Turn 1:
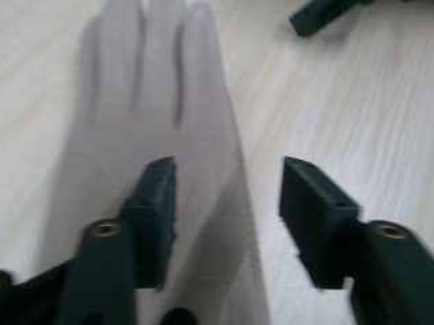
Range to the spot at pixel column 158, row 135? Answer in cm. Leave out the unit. 16.8
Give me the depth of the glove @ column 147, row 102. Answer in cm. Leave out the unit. 17.6
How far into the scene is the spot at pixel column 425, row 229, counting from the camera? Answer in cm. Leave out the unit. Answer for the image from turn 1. 16.9
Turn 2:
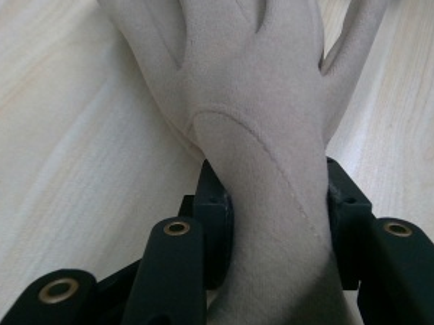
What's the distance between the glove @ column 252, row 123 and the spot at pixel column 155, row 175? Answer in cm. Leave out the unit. 6.4
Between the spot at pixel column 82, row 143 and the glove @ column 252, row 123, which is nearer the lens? glove @ column 252, row 123
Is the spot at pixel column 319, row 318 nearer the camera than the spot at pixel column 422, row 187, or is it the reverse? spot at pixel column 319, row 318
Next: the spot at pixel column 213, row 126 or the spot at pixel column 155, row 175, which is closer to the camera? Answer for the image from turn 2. spot at pixel column 213, row 126
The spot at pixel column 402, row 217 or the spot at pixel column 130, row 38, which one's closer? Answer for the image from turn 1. spot at pixel column 402, row 217
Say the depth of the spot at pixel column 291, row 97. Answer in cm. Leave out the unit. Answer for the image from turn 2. 8.8
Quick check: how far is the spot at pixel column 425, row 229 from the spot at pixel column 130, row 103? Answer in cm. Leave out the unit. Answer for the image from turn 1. 18.4
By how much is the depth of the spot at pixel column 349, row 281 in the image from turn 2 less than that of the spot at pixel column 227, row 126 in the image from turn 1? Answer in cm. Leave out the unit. 9.8
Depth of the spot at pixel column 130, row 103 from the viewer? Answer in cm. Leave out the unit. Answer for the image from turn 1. 17.5
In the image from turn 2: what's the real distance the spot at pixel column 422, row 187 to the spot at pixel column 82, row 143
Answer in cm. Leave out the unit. 16.1
